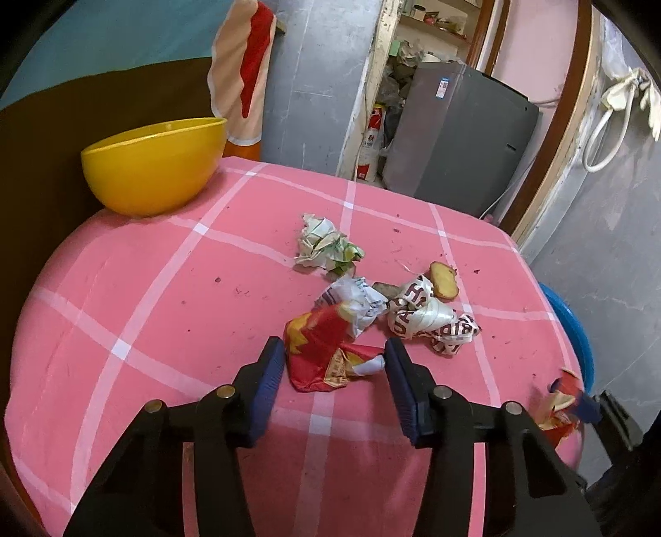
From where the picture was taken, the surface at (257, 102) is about 37 centimetres away.
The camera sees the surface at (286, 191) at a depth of 23 centimetres.
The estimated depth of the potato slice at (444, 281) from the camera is 18 centimetres.
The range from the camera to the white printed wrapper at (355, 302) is 11 centimetres.
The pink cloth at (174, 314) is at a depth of 12 centimetres.
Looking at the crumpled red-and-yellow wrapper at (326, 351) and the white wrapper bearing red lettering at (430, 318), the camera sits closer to the crumpled red-and-yellow wrapper.
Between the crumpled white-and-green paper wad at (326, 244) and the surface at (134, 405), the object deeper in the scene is the crumpled white-and-green paper wad at (326, 244).
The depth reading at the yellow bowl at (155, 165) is 12 centimetres.
